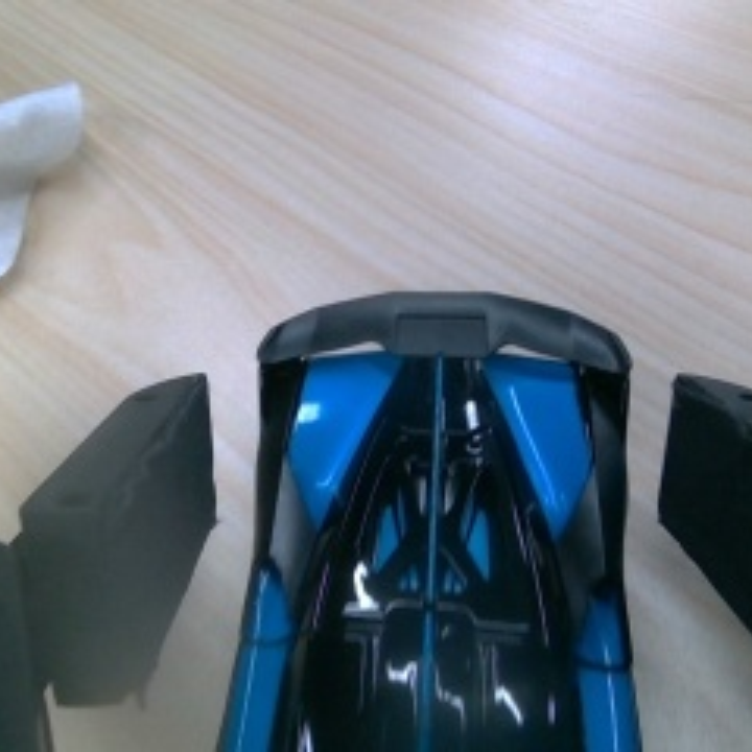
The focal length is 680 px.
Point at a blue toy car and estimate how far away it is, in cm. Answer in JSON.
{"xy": [437, 621], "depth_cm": 8.6}
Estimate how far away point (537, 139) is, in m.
0.204
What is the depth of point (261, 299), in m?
0.178
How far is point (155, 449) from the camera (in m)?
0.078
